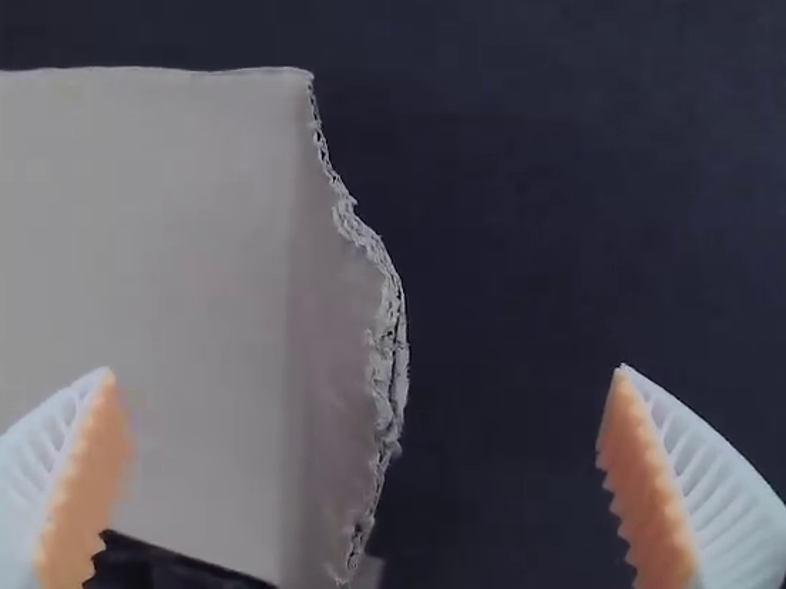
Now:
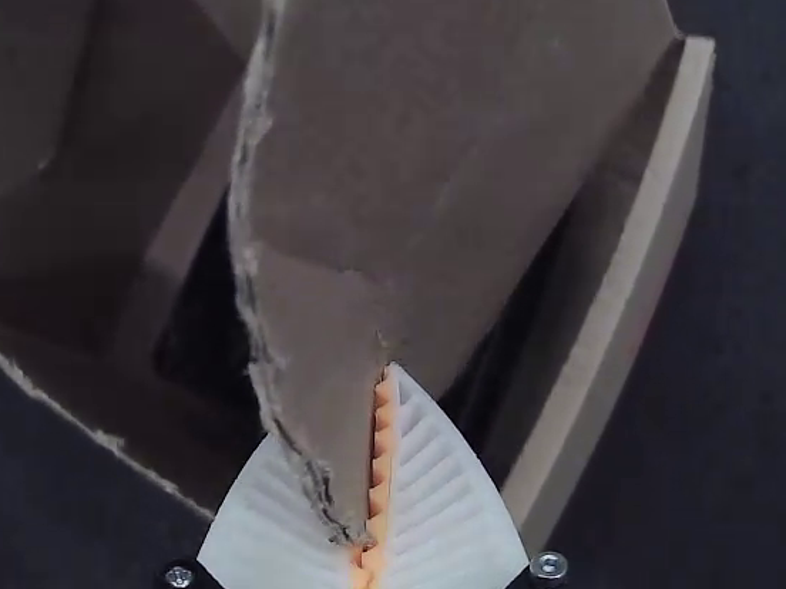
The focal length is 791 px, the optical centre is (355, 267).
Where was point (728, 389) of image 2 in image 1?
out of view
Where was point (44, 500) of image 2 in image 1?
out of view
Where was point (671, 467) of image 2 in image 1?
out of view
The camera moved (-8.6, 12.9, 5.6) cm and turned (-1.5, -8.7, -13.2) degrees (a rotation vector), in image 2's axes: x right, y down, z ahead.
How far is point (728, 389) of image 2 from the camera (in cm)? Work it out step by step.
Same point in image 1: out of view, so can't triangulate
Depth by eye ~ 19.7 cm
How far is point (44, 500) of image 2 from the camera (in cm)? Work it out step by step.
Same point in image 1: out of view, so can't triangulate
Depth by eye ~ 26.0 cm
